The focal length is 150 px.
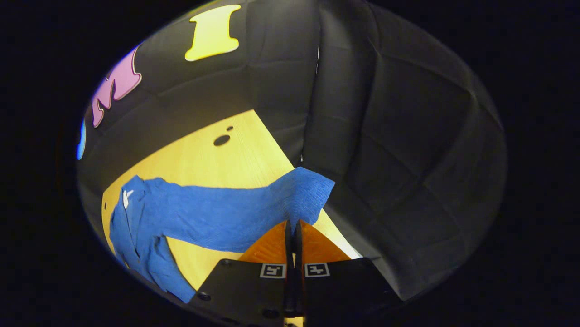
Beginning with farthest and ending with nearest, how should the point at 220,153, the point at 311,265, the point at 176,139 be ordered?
the point at 176,139
the point at 220,153
the point at 311,265

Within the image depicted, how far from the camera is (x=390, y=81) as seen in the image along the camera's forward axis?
0.918 ft

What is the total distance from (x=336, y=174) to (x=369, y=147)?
30.1 centimetres

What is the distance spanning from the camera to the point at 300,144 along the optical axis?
0.79 m

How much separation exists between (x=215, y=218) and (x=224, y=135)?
0.924 ft

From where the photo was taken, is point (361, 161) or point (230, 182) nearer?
point (230, 182)

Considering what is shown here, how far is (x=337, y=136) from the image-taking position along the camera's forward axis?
60.1 cm

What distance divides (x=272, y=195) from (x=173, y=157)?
14.45 inches

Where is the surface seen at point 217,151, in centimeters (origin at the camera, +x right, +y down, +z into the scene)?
(-19.0, -4.5, 34.2)

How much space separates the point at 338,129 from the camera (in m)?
0.57

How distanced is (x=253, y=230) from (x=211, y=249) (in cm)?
8.5

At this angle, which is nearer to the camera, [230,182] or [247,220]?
[247,220]

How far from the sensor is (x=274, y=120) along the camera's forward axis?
603mm

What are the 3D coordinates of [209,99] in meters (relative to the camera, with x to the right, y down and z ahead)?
(-0.279, -0.261, 0.391)

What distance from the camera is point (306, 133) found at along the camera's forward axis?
0.72 metres

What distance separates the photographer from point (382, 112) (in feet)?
1.22

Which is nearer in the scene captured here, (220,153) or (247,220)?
(247,220)

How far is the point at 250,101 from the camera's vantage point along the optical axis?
1.576ft

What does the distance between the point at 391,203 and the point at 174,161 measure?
0.81 meters

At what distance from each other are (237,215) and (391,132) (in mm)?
494

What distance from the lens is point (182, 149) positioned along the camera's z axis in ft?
1.22

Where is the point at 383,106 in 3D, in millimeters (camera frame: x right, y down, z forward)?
(292, -217, 358)

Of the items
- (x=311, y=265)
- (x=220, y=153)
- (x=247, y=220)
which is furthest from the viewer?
(x=220, y=153)
